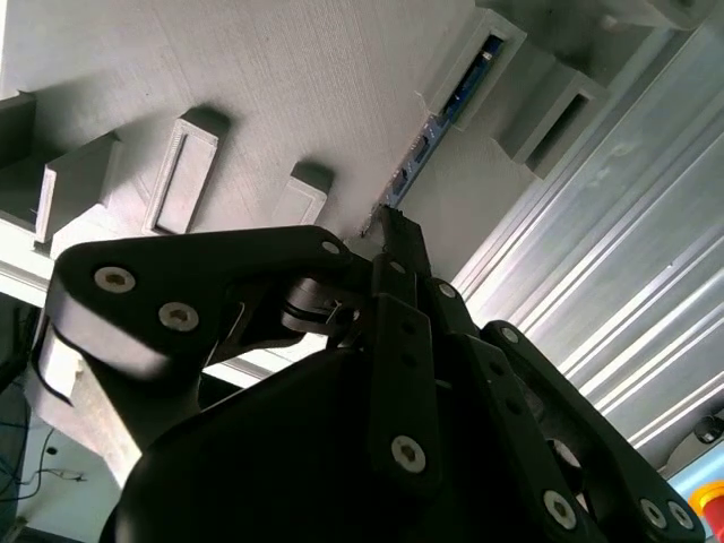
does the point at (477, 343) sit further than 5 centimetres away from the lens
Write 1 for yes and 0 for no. 1
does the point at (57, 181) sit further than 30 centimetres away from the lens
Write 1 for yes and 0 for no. 0
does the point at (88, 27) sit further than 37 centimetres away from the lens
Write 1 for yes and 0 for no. 0
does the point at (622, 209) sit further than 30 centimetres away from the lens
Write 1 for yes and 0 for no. 0
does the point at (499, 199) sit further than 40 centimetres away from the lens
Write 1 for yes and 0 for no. 0
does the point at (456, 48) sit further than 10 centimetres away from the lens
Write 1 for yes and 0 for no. 1
